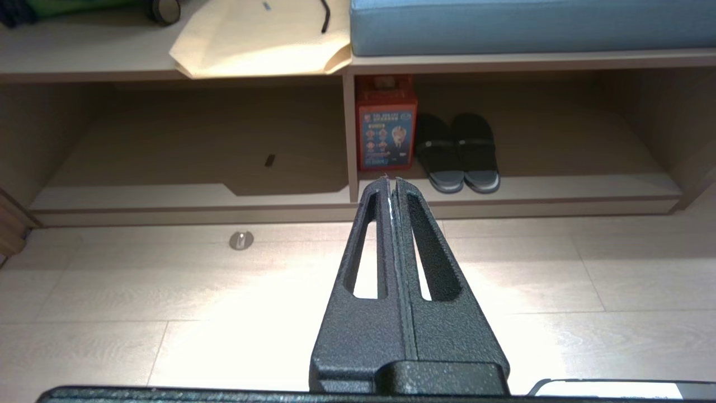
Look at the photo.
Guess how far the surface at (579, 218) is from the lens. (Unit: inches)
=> 35.8 in.
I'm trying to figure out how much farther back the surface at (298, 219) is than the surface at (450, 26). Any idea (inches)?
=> 12.9 in.
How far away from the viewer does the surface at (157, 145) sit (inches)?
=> 39.6 in.
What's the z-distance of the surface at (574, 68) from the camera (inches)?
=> 24.1 in.
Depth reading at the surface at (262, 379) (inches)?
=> 27.0 in.
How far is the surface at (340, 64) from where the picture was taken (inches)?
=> 23.7 in.
